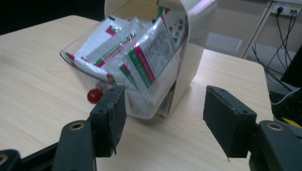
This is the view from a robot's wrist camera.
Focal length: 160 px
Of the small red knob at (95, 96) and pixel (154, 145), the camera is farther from pixel (154, 145).
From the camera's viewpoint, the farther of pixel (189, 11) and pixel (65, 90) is pixel (65, 90).
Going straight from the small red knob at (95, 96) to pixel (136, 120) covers 13.7 cm.
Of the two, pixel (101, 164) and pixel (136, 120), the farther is pixel (136, 120).
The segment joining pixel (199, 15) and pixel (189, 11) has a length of 3.6 cm.
